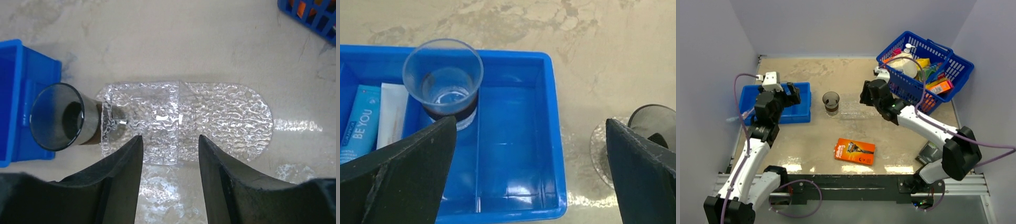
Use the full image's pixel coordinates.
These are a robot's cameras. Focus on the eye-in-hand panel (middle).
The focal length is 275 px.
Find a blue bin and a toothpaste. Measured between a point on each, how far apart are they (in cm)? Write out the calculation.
Blue bin: pixel (551, 121), depth ≈ 31.9 cm
Toothpaste: pixel (358, 128), depth ≈ 32.6 cm
Offset in the image plane ≈ 23.3 cm
Depth offset = 32.6 − 31.9 = 0.7 cm
Straight-line distance = √(offset in the image plane² + depth offset²) = √(23.3² + 0.7²) = 23.3 cm
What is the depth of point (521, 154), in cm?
37.3
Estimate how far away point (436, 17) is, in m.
0.46
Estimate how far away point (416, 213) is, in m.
0.10
